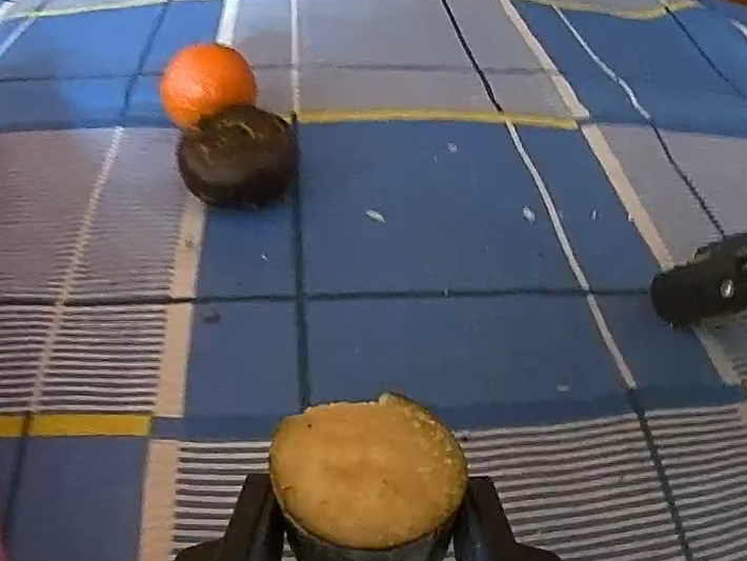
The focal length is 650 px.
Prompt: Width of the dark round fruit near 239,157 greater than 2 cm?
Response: Yep.

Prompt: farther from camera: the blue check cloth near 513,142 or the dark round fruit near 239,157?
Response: The blue check cloth.

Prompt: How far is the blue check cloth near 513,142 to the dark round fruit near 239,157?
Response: About 0.122 m.

